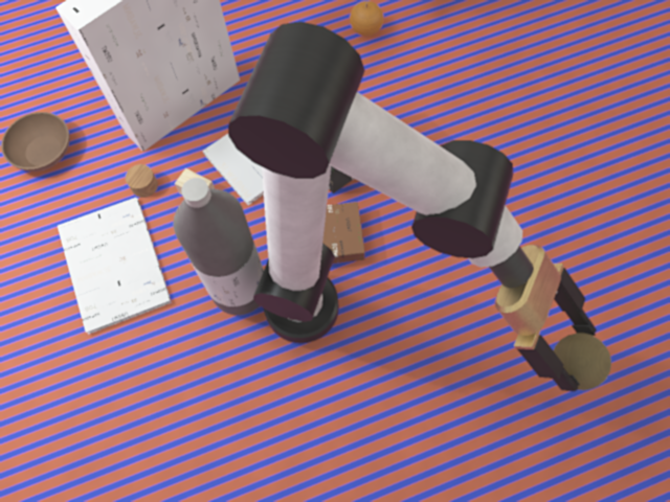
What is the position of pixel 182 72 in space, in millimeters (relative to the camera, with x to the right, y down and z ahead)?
(-241, -282, 1123)

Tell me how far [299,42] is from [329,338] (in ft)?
1.91

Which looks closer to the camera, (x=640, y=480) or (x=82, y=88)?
(x=640, y=480)

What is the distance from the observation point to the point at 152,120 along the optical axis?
1152mm

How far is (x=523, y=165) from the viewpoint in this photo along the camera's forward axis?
45.37 inches

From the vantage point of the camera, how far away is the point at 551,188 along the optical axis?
1.13 metres

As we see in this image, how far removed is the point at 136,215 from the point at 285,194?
54.7 cm

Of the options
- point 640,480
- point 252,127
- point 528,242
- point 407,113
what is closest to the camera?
point 252,127

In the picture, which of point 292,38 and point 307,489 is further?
point 307,489

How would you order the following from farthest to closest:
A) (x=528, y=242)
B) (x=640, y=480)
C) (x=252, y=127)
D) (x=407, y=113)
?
(x=407, y=113) > (x=528, y=242) > (x=640, y=480) > (x=252, y=127)

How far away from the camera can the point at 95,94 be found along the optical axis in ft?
4.08

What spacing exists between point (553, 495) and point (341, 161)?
60.5 centimetres

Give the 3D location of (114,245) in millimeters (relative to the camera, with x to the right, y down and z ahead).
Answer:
(-345, -9, 1111)

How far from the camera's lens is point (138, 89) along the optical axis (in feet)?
3.54

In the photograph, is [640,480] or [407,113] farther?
[407,113]

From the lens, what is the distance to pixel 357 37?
4.175ft

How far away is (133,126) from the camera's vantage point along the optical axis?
1128 millimetres

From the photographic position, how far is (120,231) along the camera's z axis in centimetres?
112.0

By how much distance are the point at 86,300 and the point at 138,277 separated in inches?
3.31

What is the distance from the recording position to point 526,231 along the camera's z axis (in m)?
1.10

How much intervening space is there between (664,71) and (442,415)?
2.344ft

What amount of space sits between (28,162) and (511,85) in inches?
32.50

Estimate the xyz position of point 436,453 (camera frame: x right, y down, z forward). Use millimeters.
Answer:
(139, 278, 974)
